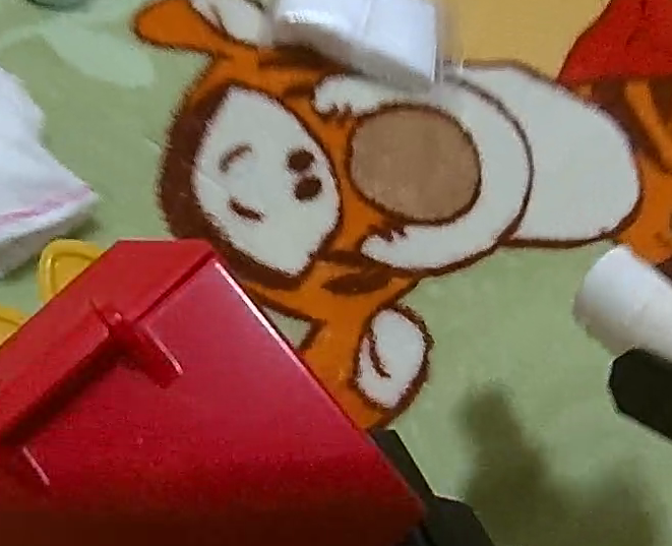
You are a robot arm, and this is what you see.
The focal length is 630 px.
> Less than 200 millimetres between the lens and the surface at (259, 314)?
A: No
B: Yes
B
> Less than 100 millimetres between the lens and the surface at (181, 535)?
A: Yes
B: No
A
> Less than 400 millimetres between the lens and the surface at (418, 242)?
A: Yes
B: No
A
